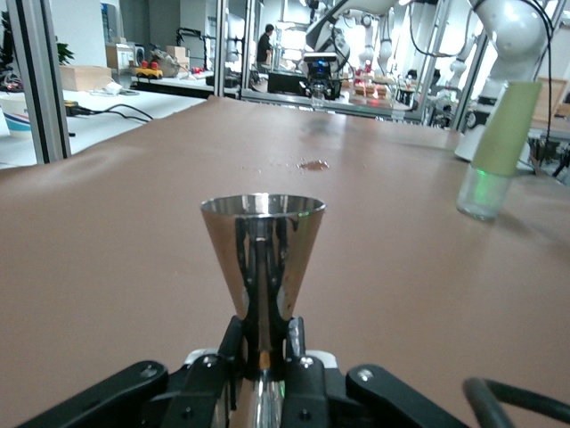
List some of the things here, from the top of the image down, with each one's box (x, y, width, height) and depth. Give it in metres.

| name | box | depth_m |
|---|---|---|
| yellow toy vehicle | [135, 61, 28, 18] | 2.236 |
| cardboard box | [61, 66, 50, 25] | 1.441 |

